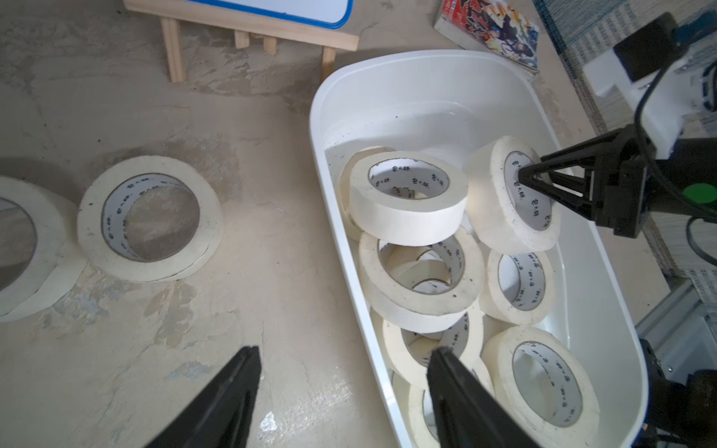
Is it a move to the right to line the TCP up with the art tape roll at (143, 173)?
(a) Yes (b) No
b
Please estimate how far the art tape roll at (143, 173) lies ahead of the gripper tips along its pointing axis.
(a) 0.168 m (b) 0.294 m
a
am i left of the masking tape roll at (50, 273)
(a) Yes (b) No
b
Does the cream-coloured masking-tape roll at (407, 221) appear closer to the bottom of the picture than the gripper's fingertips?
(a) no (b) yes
a
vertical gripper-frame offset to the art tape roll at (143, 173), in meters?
0.015 m up
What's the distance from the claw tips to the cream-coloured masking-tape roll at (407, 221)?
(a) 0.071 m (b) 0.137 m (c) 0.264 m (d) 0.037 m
b
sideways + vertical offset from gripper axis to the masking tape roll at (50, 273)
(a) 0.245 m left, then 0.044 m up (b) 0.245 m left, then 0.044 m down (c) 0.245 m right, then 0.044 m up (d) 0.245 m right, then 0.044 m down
b
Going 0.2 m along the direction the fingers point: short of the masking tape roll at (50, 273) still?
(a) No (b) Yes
a
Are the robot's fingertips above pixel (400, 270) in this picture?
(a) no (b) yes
a
